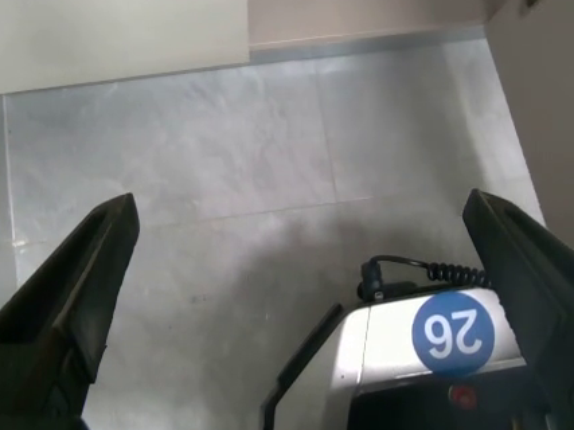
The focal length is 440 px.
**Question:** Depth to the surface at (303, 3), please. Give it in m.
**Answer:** 0.643 meters

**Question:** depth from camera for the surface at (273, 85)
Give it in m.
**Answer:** 0.775 meters

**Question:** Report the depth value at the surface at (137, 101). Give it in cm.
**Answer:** 74.9 centimeters

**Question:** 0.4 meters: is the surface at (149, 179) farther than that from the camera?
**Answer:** yes

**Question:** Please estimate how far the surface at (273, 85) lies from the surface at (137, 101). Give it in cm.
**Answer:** 23.5 centimeters

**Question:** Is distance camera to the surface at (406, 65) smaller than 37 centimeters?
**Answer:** no

